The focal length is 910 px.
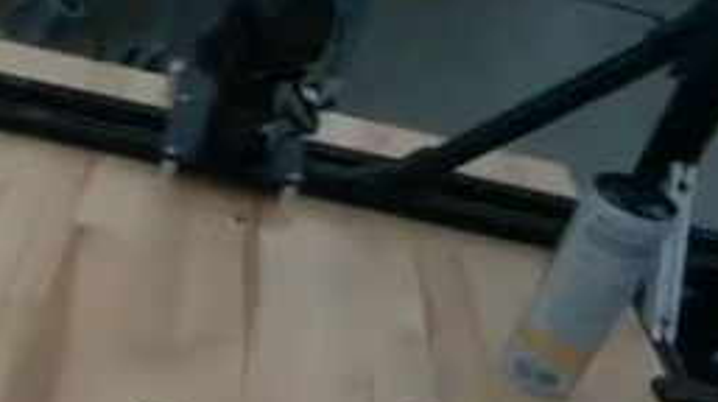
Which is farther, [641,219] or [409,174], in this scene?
[409,174]

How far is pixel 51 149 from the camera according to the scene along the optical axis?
76.0cm

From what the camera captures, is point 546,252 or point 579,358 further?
point 546,252

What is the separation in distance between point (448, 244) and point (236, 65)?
0.793ft

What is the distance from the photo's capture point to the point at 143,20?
3271 millimetres

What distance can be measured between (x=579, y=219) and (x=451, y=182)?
0.869 feet

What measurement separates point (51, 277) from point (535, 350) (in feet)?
1.134

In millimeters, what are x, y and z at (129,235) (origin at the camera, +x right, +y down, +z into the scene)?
(-178, 26, 687)

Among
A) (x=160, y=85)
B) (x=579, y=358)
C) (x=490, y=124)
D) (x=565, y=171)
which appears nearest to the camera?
(x=579, y=358)

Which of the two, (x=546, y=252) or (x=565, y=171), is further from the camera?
(x=565, y=171)

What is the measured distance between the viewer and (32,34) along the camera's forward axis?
9.544 feet

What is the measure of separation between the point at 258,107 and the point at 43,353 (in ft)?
1.029

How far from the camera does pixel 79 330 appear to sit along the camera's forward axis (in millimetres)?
578

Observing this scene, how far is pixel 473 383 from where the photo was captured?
2.154 ft

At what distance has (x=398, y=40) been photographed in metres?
3.787

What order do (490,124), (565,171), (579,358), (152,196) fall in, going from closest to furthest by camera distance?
(579,358) → (152,196) → (490,124) → (565,171)

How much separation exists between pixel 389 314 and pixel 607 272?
168mm

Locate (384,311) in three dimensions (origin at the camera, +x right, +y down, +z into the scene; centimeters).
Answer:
(1.8, 8.6, 70.3)

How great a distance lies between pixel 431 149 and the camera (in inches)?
32.67

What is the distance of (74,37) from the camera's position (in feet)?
9.779

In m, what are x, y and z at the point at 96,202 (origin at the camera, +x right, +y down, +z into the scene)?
(-0.211, 0.000, 0.712)

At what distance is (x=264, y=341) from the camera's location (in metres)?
0.625

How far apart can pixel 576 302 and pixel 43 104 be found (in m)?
0.488
